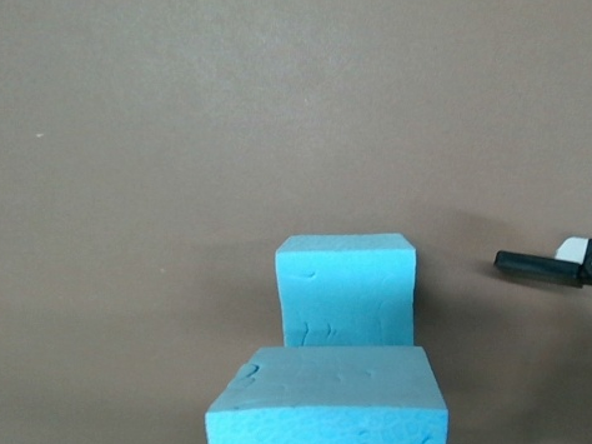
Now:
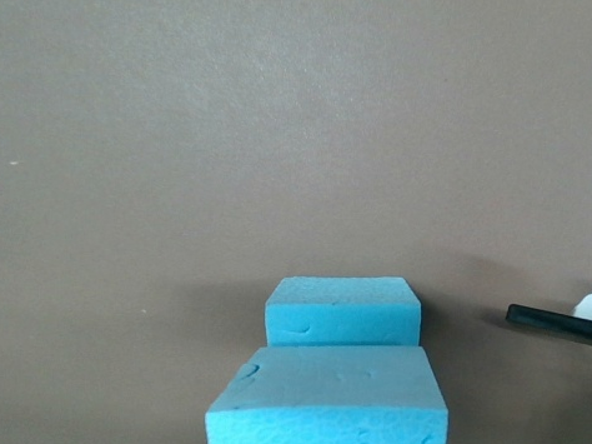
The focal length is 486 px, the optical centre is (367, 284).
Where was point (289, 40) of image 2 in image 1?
[288, 13]
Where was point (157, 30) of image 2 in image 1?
[167, 7]
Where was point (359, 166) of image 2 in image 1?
[356, 130]
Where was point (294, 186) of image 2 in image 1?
[297, 151]
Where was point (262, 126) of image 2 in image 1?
[267, 95]
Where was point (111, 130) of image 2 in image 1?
[128, 102]
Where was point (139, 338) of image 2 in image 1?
[159, 295]
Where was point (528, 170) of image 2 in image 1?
[514, 130]
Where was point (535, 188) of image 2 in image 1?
[520, 146]
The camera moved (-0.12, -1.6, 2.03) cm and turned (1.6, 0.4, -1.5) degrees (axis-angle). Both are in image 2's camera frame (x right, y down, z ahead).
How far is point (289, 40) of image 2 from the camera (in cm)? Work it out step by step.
Match in image 1: (288, 13)
Lens distortion: small
Corrected for the turn = (288, 13) rotated by (-1.6, -0.4, 1.5) degrees = (293, 28)
Shift in y = 28 − 40 = -12 px
Pixels from centre = 28 − 284 = -256 px
Depth = (focal length × move down − pixels from centre × move ahead) / shift = (486 × (-1.6) − (-256) × 2.03) / (-12) = (-777.6 − (-519.68)) / (-12) = -257.92 / (-12) = 21.5 cm
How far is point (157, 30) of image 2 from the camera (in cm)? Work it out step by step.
Match in image 1: (167, 7)
Lens distortion: small
Corrected for the turn = (167, 7) rotated by (-1.6, -0.4, 1.5) degrees = (173, 19)
Shift in x = 173 − 157 = 16 px
Pixels from centre = 173 − 367 = -194 px
Depth = (focal length × move right − pixels from centre × move ahead) / shift = (486 × (-0.12) − (-194) × 2.03) / 16 = (-58.32 − (-393.82)) / 16 = 335.5 / 16 = 21.0 cm
